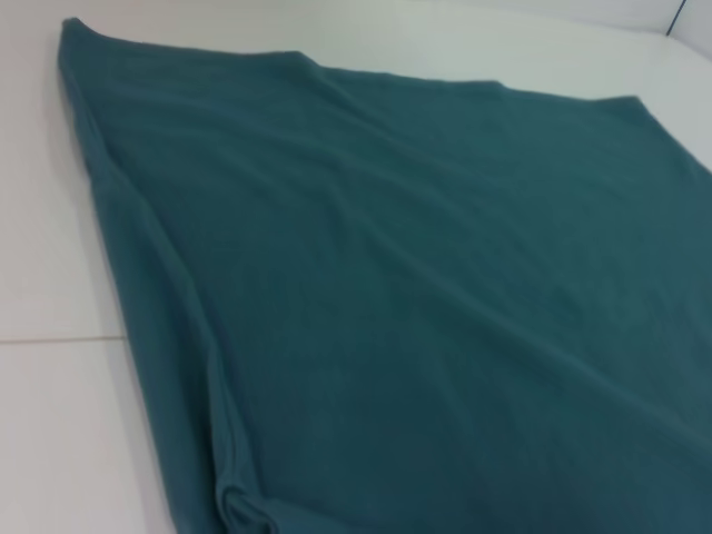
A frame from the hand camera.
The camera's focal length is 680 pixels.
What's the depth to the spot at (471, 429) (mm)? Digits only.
291
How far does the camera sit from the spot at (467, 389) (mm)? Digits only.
310
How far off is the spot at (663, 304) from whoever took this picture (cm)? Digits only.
40.7
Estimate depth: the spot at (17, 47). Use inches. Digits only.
19.0
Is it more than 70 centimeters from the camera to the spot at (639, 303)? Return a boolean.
false
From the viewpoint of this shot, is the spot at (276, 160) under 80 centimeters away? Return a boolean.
true
